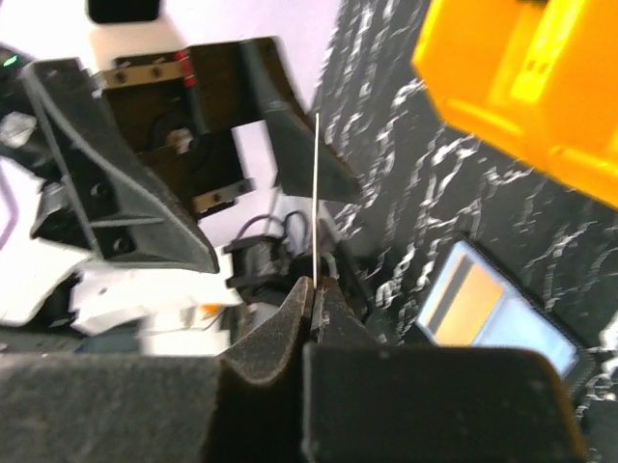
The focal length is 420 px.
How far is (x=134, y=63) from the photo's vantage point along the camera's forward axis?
0.229 meters

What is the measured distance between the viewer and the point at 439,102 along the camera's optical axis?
13.16 inches

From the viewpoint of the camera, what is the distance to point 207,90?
248 mm

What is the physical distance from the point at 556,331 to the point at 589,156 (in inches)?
4.76

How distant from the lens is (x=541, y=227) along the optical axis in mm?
294

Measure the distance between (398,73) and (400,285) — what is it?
0.793ft

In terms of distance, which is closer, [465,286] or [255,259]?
[465,286]

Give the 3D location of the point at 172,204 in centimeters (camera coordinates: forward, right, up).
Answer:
(18.7, -5.9, 1.2)

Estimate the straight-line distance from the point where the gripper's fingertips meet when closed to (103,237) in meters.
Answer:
0.125

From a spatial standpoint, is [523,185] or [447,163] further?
[447,163]

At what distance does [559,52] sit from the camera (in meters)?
0.205

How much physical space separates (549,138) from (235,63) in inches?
7.49

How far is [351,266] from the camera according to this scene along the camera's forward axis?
0.552 metres

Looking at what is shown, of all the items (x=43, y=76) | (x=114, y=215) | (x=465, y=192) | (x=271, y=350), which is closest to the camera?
(x=271, y=350)

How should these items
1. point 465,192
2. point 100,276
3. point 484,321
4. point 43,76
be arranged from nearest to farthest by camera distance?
point 43,76
point 484,321
point 465,192
point 100,276

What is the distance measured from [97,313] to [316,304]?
0.458 m

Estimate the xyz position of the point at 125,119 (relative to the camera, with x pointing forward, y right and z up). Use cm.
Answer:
(23.0, -9.8, 6.0)

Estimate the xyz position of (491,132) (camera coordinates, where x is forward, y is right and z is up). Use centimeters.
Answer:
(29.4, 13.2, 7.2)

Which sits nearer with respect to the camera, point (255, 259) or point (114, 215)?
point (114, 215)

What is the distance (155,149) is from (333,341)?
0.625ft

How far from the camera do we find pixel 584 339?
25.9 cm

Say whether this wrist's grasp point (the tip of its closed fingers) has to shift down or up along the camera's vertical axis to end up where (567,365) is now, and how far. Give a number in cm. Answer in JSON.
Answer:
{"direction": "down", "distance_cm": 6.9}

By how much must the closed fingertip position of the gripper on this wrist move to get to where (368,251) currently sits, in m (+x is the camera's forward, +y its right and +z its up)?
(0.369, 0.072, -0.006)

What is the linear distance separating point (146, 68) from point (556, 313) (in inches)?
11.85

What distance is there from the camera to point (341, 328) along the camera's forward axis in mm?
92

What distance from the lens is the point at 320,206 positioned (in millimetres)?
661

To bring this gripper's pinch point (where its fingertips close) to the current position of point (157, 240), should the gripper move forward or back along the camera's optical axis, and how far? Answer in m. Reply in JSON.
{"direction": "forward", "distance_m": 0.053}
